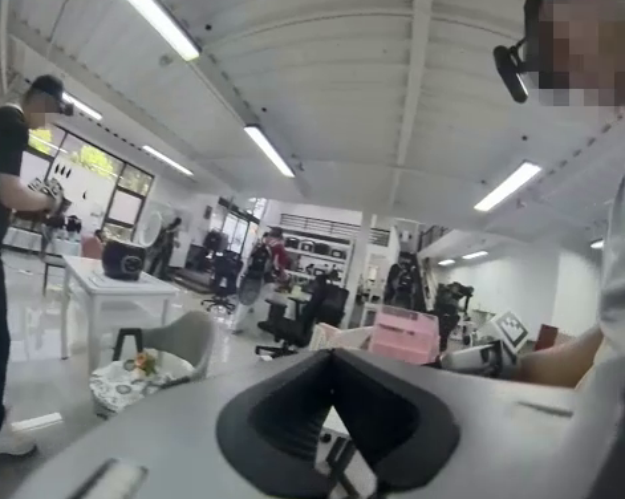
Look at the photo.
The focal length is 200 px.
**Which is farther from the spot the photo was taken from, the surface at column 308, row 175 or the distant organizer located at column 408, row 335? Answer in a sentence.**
I'd go with the surface at column 308, row 175.

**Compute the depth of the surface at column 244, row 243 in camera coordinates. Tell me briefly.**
Around 4.67 metres.

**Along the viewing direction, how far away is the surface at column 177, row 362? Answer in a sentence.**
The surface at column 177, row 362 sits about 1.51 metres away.

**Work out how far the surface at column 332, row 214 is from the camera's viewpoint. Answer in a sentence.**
The camera is 4.65 metres from the surface at column 332, row 214.

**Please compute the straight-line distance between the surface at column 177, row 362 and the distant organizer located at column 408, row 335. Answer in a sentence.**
That's roughly 1.94 metres.

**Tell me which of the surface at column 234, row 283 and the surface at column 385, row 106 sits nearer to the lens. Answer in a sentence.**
The closer one is the surface at column 385, row 106.

